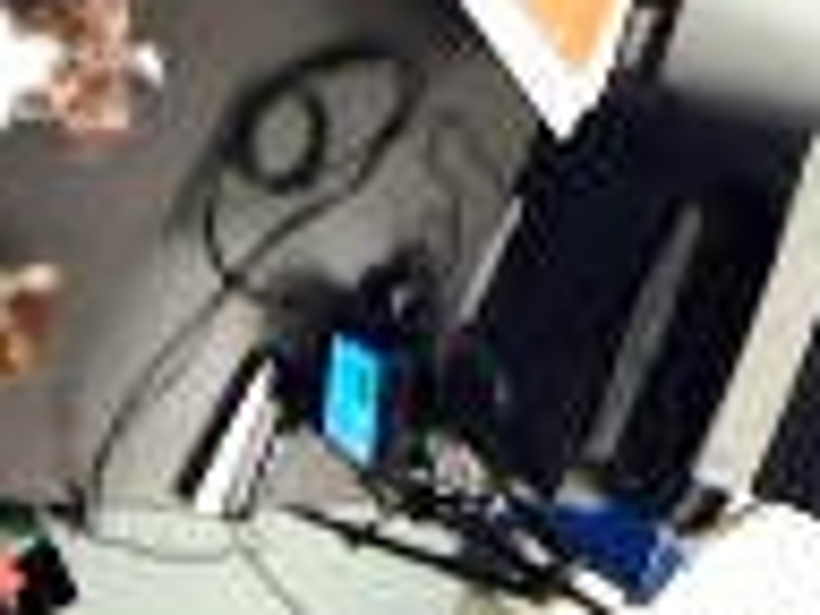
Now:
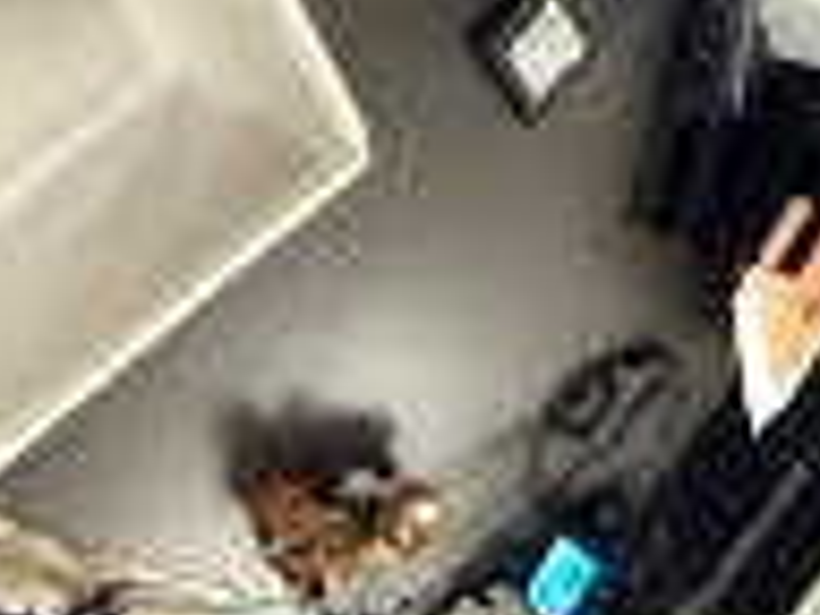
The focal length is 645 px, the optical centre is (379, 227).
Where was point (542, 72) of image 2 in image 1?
out of view
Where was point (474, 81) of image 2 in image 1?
out of view
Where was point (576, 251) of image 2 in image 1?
out of view
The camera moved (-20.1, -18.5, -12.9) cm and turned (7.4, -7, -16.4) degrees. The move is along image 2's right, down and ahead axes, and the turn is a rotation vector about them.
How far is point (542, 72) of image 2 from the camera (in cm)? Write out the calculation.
In image 1: out of view, so can't triangulate
Depth ~ 43.8 cm
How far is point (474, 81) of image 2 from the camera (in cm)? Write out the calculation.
In image 1: out of view, so can't triangulate
Depth ~ 44.5 cm
